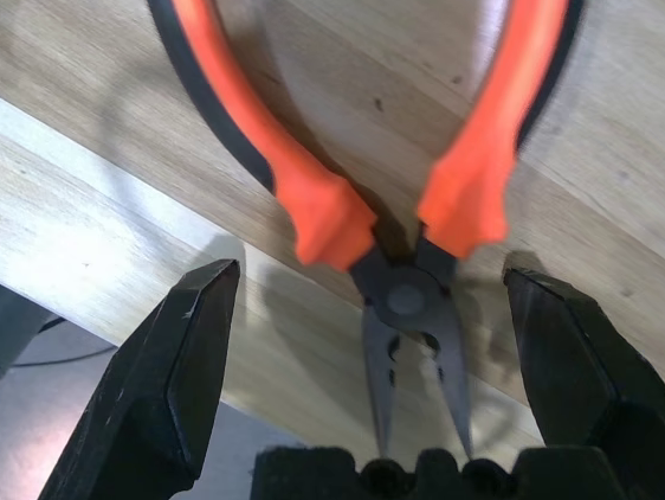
(1) Order the surface at (399,6) and the surface at (207,220) by distance to the camera: which is closest? Return JSON.
Solution: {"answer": "surface at (399,6)"}
(2) what depth is the orange-and-black-handled pliers at (320,184) at
(Unit: m) Return JSON.
Solution: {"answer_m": 0.104}
(3) What is the distance between the camera and the surface at (295,200) in m? Return JSON.
Solution: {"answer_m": 0.106}
(4) The surface at (315,428) is how far from the camera in m? Return JSON.
Solution: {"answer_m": 0.156}
